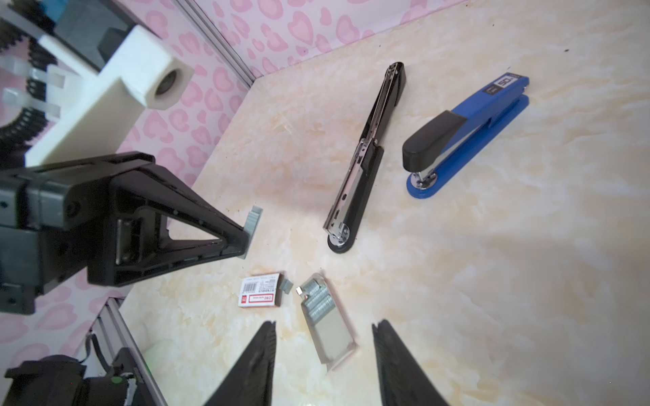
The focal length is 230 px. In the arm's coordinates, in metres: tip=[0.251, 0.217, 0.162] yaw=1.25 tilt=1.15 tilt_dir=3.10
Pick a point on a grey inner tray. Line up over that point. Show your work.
Grey inner tray: at (332, 337)
Going straight down, the gripper lands at: (412, 351)
Offset right in the picture ≈ -0.082 m
Offset up in the picture ≈ 0.015 m
Picture right, in the arm's axes = (cos(yaw), sin(yaw)) = (cos(1.25), sin(1.25)) = (0.315, 0.949)
Picture up, in the arm's axes = (-sin(yaw), cos(yaw)) = (-0.949, 0.315)
Move = offset right × picture right + offset up × picture up = -0.082 × (0.315, 0.949) + 0.015 × (-0.949, 0.315) = (-0.040, -0.073) m
Target = tip + move = (0.251, 0.217) + (-0.040, -0.073) = (0.211, 0.144) m
Length of the move = √((-0.040)² + (-0.073)²) = 0.083 m
Already lined up (within 0.02 m)? 0.083 ≥ 0.02, so no
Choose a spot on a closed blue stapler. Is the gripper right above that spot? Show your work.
Closed blue stapler: at (464, 137)
Going straight down, the gripper lands at: (412, 351)
Offset right in the picture ≈ 0.099 m
Offset up in the picture ≈ 0.170 m
Picture right, in the arm's axes = (cos(yaw), sin(yaw)) = (cos(1.25), sin(1.25)) = (0.315, 0.949)
Picture up, in the arm's axes = (-sin(yaw), cos(yaw)) = (-0.949, 0.315)
Move = offset right × picture right + offset up × picture up = 0.099 × (0.315, 0.949) + 0.170 × (-0.949, 0.315) = (-0.130, 0.148) m
Target = tip + move = (0.251, 0.217) + (-0.130, 0.148) = (0.121, 0.365) m
Length of the move = √((-0.130)² + 0.148²) = 0.197 m
Lined up (within 0.02 m)? 0.197 ≥ 0.02, so no
